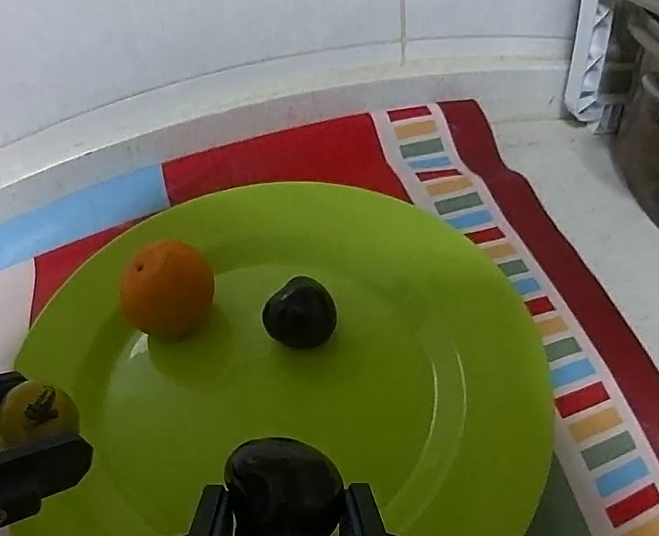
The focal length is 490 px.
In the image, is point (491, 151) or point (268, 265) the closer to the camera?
point (268, 265)

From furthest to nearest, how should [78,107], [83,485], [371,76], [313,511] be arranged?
[371,76]
[78,107]
[83,485]
[313,511]

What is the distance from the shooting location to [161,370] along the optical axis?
0.195m

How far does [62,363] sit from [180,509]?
0.086 metres

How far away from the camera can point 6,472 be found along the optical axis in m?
0.097

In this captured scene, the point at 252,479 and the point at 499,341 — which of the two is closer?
the point at 252,479

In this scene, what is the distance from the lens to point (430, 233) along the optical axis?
22.1 centimetres

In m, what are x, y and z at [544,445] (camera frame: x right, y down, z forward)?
(0.074, 0.056, 0.148)

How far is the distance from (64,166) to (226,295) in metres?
0.139

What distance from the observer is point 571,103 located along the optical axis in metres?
0.311

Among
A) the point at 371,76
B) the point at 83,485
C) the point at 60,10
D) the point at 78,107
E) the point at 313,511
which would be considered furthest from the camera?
the point at 371,76

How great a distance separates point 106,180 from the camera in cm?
27.4

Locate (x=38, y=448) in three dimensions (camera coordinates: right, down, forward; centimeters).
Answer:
(-7.8, 4.5, 10.9)

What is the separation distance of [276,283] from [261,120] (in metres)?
0.113

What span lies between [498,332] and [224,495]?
12.6 cm

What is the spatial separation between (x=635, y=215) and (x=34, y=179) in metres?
0.362

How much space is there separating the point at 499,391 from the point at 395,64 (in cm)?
21.4

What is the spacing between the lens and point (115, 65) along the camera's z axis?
0.247m

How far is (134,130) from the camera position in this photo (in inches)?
10.49

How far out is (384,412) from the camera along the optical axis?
0.578 ft

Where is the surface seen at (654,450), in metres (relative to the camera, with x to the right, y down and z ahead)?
(0.136, 0.066, 0.161)

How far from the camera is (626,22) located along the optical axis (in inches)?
9.55

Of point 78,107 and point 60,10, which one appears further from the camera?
point 78,107
